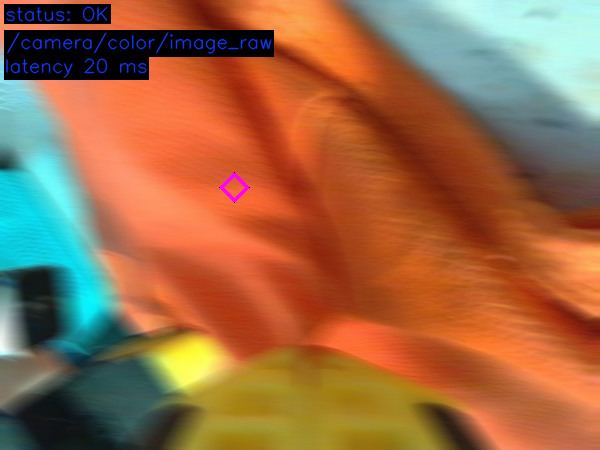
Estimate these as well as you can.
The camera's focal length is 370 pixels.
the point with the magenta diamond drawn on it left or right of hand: left
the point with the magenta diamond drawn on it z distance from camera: 3.3 in
